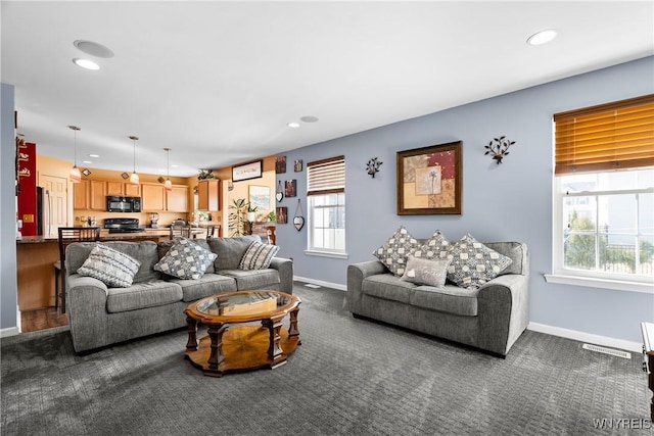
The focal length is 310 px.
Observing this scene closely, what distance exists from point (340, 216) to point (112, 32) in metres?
3.73

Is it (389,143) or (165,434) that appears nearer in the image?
(165,434)

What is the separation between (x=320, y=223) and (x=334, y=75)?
10.0 ft

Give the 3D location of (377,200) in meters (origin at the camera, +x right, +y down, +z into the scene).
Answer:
(0.75, -0.26, 4.64)

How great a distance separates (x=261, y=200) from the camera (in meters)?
9.47

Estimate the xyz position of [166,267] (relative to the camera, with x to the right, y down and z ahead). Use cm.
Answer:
(-182, 55, 354)

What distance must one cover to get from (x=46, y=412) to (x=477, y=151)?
14.2ft

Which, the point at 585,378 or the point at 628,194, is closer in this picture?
the point at 585,378

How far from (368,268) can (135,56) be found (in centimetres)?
303

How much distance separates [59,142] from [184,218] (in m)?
4.89

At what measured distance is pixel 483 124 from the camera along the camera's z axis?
141 inches

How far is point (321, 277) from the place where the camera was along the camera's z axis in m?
5.45

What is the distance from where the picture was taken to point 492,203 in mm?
3539

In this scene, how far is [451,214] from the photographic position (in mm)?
3871

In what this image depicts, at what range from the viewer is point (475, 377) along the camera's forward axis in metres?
2.29

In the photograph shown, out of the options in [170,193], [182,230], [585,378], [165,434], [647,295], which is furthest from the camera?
[170,193]

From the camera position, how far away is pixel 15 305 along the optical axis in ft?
10.4

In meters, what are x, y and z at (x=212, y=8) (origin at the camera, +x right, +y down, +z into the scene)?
(-0.73, -1.32, 1.98)

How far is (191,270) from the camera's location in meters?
3.57

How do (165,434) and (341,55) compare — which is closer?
(165,434)

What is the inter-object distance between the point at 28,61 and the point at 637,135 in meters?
5.30

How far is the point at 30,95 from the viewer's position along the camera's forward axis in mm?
3389

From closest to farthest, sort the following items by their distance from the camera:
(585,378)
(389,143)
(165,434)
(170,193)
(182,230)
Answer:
(165,434)
(585,378)
(389,143)
(182,230)
(170,193)
